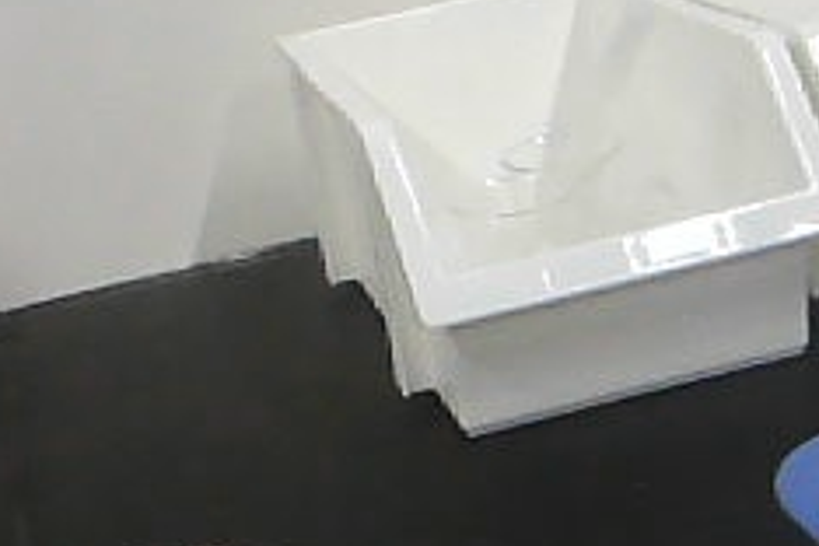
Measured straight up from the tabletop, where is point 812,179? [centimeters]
6.9cm

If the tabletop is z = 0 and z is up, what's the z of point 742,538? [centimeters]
0.0cm

